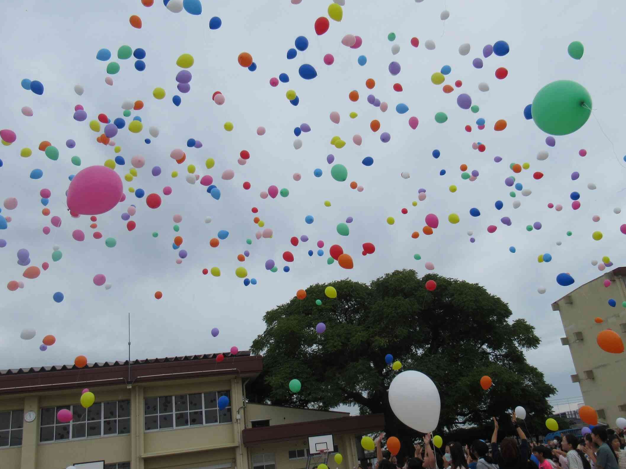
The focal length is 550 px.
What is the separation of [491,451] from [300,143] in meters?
5.33

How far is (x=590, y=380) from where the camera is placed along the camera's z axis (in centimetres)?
2791

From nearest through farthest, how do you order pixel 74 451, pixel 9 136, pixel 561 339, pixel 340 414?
1. pixel 9 136
2. pixel 74 451
3. pixel 340 414
4. pixel 561 339

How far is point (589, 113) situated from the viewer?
220 inches

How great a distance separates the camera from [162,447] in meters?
16.9

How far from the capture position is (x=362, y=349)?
20477 millimetres

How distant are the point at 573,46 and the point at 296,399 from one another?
17.9 meters

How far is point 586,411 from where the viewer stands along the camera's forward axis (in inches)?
286

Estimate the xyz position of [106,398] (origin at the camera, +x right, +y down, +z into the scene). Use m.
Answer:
(-6.35, 5.09, 17.21)

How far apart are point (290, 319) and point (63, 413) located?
9.86 m

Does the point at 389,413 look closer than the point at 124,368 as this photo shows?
No

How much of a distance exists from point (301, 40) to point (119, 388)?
13.9 m

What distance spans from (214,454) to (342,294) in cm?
762

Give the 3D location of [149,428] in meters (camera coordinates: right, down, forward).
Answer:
(-5.02, 6.01, 17.13)

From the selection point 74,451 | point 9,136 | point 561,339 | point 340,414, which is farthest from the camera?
point 561,339

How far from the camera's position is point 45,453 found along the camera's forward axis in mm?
16207

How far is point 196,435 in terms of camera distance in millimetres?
17339

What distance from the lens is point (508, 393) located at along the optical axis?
18.8 meters

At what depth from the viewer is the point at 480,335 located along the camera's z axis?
69.3 ft

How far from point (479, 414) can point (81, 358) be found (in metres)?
16.0

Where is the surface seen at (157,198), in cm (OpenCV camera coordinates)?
(-230, -53, 826)

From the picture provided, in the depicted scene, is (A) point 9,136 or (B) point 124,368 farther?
(B) point 124,368

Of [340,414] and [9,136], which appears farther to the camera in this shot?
[340,414]
